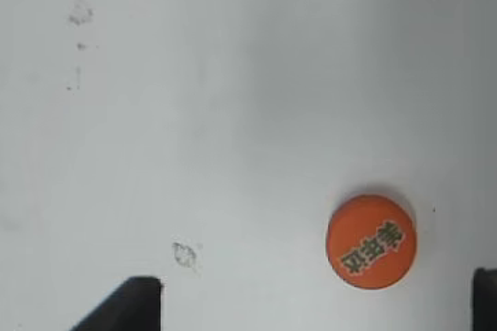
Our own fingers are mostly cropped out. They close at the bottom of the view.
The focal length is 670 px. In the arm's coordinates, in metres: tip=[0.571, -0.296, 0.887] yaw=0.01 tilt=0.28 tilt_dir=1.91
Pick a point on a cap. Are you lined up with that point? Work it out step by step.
Cap: at (370, 238)
Spot straight below the gripper: (340, 217)
Offset right in the image ≈ 0.010 m
Offset up in the image ≈ -0.006 m
Image right, in the arm's axes = (cos(yaw), sin(yaw)) = (cos(0.01), sin(0.01)) = (1.000, 0.010)
Image up, in the arm's axes = (-sin(yaw), cos(yaw)) = (-0.010, 1.000)
Move = offset right * image right + offset up * image up = 0.010 * (1.000, 0.010) + (-0.006) * (-0.010, 1.000) = (0.010, -0.006) m
Target = tip + move = (0.571, -0.296) + (0.010, -0.006) = (0.581, -0.302) m
Distance to move = sqrt(0.010^2 + (-0.006)^2) = 0.012 m
Lined up (within 0.02 m)? 0.012 < 0.02, so yes
